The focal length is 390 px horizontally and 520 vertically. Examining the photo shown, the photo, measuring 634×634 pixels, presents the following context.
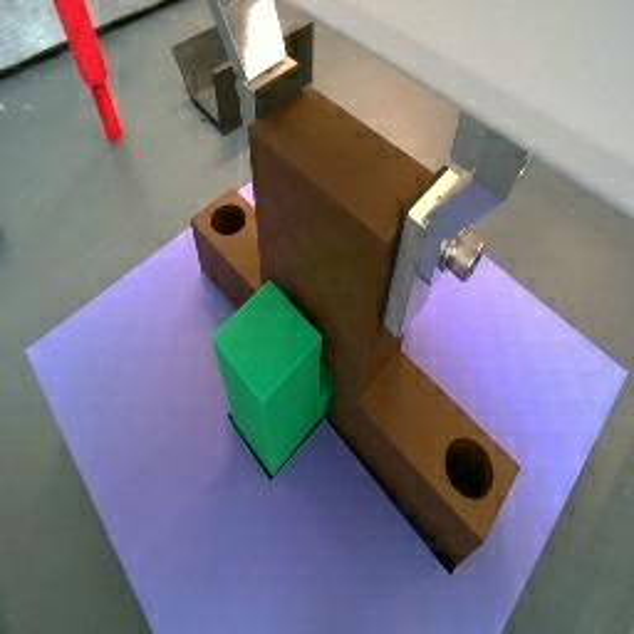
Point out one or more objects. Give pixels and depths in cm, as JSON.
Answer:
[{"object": "green block", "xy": [268, 367], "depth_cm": 14.4}, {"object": "purple-blue board", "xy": [149, 422], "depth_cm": 19.0}]

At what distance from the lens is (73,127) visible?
39.2 centimetres

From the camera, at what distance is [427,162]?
368mm

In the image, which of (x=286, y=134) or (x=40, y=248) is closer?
(x=286, y=134)

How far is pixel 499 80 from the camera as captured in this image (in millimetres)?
62

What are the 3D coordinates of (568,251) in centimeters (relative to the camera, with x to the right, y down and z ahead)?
(21.4, -4.2, 31.7)

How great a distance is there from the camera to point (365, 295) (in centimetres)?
13.3

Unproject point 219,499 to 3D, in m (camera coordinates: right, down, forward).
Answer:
(-0.041, 0.060, 0.174)

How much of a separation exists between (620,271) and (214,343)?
32.8cm

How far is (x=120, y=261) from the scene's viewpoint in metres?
0.310

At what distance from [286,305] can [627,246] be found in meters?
0.321

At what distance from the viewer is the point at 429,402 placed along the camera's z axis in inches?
6.89

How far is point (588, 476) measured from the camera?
0.766 feet

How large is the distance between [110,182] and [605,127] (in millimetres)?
382

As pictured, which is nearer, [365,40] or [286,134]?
[365,40]

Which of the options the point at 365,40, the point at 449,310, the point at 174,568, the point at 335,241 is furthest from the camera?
the point at 449,310

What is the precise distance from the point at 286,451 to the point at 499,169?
0.125 metres

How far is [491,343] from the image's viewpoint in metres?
0.213
